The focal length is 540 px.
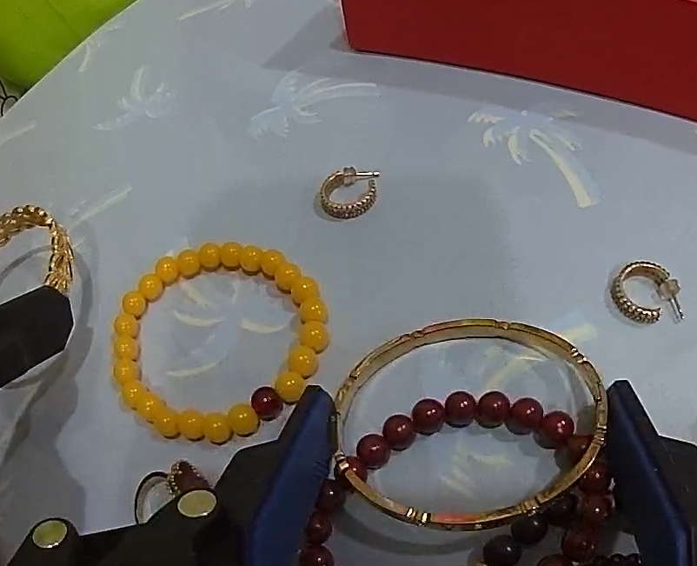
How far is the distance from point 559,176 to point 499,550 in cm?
11.3

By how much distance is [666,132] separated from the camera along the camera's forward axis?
0.530ft

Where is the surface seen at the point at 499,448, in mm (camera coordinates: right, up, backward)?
(33, -38, -116)

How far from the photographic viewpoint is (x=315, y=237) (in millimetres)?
161

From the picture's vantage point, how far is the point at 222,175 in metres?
0.184

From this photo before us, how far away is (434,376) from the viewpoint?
5.09 inches

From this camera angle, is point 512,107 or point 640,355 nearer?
point 640,355

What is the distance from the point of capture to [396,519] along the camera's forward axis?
0.112 m

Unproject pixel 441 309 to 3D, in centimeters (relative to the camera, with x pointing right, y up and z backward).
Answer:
(2.4, -0.7, -14.0)

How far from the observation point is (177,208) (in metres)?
0.179

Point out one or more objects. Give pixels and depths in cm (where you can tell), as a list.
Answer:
- red box [622, 43]: 15.3 cm
- orange bead bracelet [219, 339]
- dark red bead bracelet [457, 416]
- small ring [165, 482]

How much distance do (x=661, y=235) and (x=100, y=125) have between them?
0.229 m

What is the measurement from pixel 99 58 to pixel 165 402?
216mm

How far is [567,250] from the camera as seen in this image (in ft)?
0.465

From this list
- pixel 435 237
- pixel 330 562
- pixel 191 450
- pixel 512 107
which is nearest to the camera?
pixel 330 562

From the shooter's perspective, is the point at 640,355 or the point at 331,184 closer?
the point at 640,355

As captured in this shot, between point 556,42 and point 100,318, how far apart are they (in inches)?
7.06

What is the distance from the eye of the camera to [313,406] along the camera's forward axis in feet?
0.366
